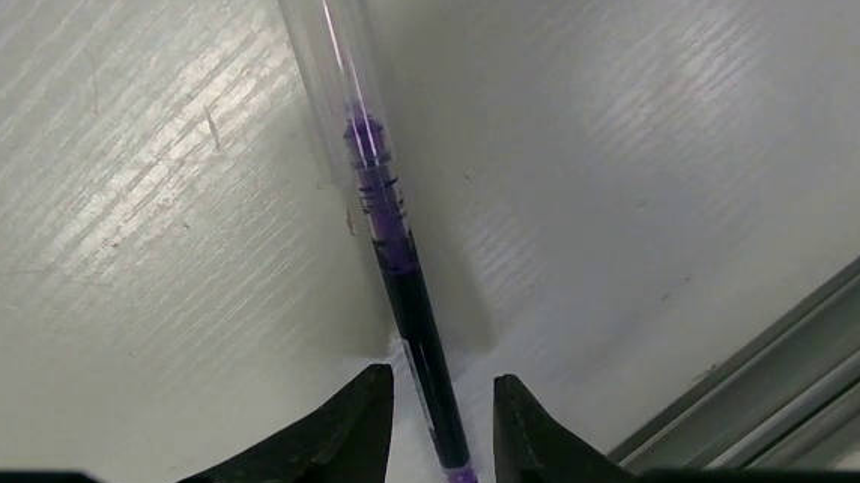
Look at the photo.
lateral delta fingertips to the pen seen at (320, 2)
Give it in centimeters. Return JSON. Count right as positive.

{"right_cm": -2.3}

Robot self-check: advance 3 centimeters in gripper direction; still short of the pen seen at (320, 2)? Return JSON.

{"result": true}

